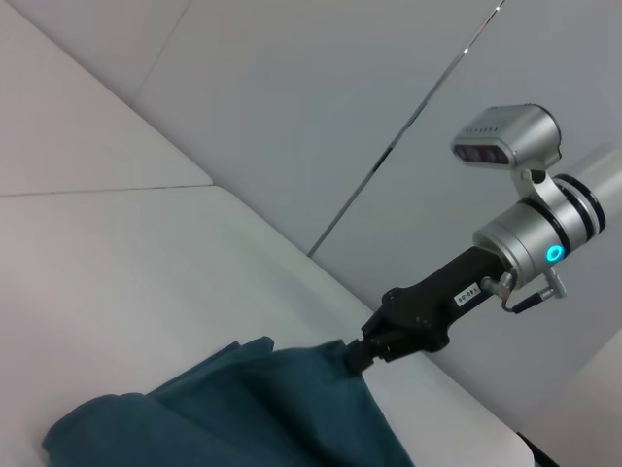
> What is the depth value of the spot at pixel (50, 313)?
a) 42.8 centimetres
b) 70.1 centimetres
a)
> The spot at pixel (97, 274) or the spot at pixel (295, 292): which one is farther away from the camera?
a) the spot at pixel (295, 292)
b) the spot at pixel (97, 274)
a)
> what is distance between the spot at pixel (295, 292) and the spot at pixel (50, 313)
a) 16.6 centimetres
b) 51.6 centimetres
c) 24.2 centimetres
d) 35.3 centimetres
d)
> Based on this photo, what's the distance between the spot at pixel (116, 401) and the spot at pixel (480, 369)?
a) 27.4 centimetres
b) 59.1 centimetres
c) 127.3 centimetres
b)
> Order the spot at pixel (520, 159) and the spot at pixel (480, 369) by distance to the camera: which is closest?
a) the spot at pixel (520, 159)
b) the spot at pixel (480, 369)
a)
> Is the spot at pixel (116, 401) more remote from the camera than the spot at pixel (354, 72)?
a) No
b) Yes
a)
